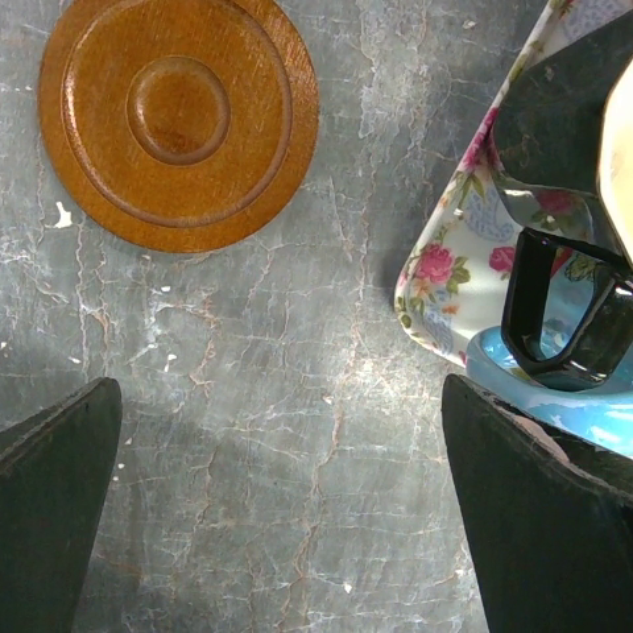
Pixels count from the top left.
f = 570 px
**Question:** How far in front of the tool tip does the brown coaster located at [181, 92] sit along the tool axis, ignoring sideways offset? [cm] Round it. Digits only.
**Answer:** 13

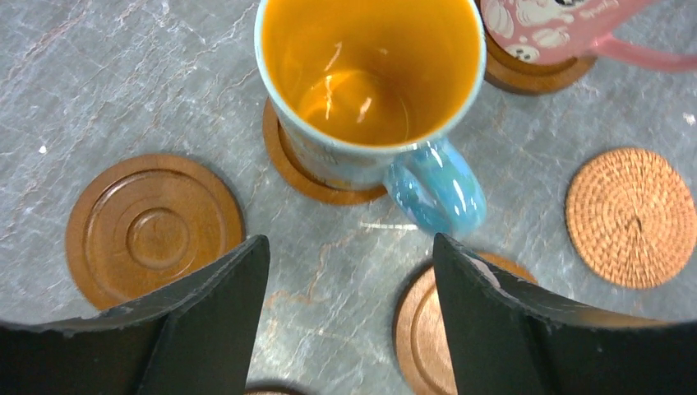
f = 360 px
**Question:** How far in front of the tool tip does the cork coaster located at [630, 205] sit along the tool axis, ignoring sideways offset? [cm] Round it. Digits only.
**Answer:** 7

